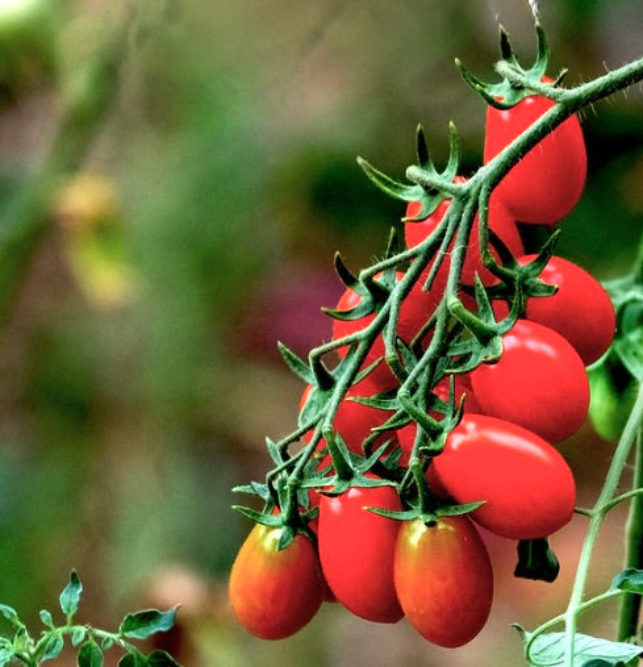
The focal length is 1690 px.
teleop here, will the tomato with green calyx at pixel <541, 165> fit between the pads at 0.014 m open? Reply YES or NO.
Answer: NO.
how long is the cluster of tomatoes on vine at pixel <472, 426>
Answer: 0.172 m.
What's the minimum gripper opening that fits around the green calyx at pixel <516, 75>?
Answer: 0.028 m.
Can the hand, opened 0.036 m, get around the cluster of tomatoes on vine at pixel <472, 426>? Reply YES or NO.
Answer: NO.
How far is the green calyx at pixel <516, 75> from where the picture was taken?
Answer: 0.502 m.
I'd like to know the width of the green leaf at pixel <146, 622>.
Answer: 0.008 m.
